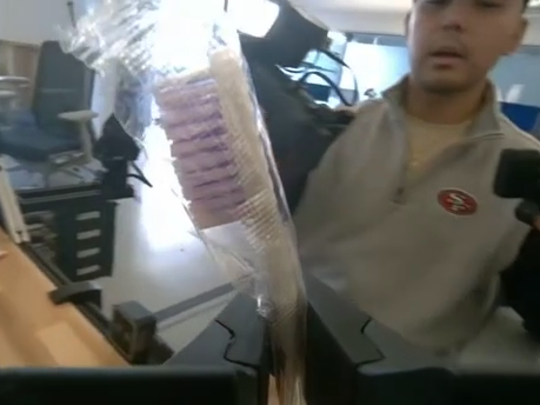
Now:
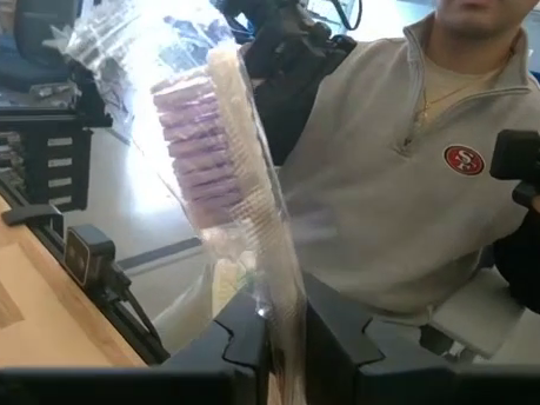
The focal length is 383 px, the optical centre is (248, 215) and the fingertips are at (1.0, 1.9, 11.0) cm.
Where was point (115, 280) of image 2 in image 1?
[159, 351]
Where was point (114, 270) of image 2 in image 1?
[157, 341]
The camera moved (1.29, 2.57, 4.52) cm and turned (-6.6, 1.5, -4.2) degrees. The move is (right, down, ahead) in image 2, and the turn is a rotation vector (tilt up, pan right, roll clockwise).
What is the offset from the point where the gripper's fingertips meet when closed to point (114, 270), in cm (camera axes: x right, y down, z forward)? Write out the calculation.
Match in image 1: (157, 341)
Lens distortion: small
Without the rotation = (157, 341) rotated by (6.6, -1.5, 4.2) degrees = (142, 287)
Shift in x = 142 − 114 = 28 px
Pixels from centre = 142 − 248 = -106 px
Depth = (focal length × move right − pixels from centre × move ahead) ÷ shift = (383 × 1.29 − (-106) × 4.52) ÷ 28 = (494.07 − (-479.12)) ÷ 28 = 973.19 ÷ 28 = 34.8 cm
Right of the camera = (x − centre x) × depth ÷ focal length = (114 − 248) × 34.8 ÷ 383 = -12.2 cm
Down from the camera = (y − centre y) × depth ÷ focal length = (270 − 215) × 34.8 ÷ 383 = 5.0 cm
From the fingertips = (right, down, depth) − fingertips = (-12.2, 5.0, 34.8) − (1.0, 1.9, 11.0) = (-13.2, 3.1, 23.8) cm
Between the fingers? no
